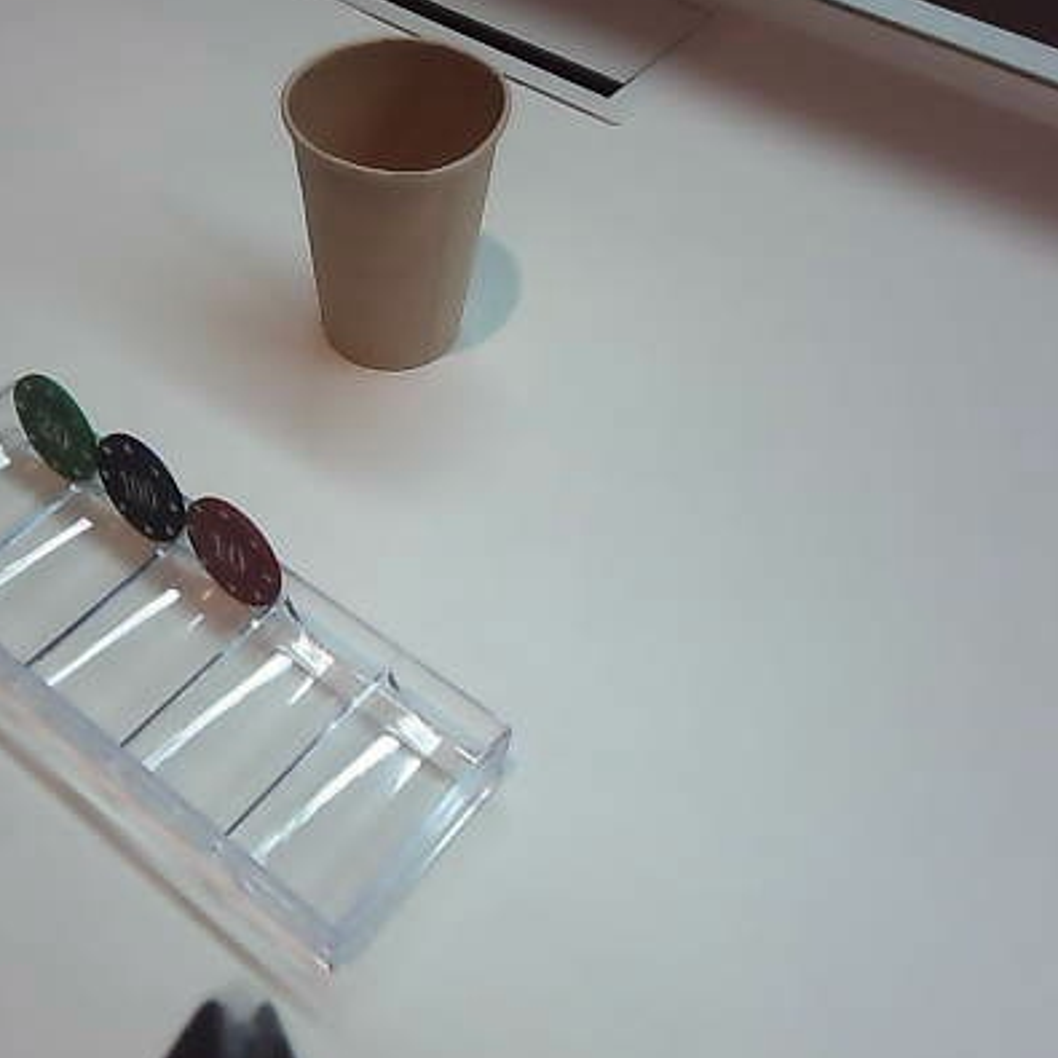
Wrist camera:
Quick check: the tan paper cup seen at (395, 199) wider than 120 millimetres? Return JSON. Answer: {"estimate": false}
